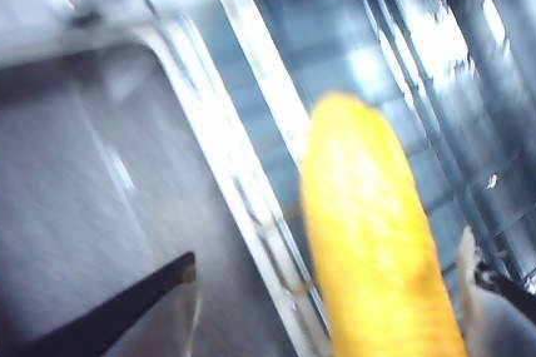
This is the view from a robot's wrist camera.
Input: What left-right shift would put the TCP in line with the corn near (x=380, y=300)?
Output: right: 0.010 meters
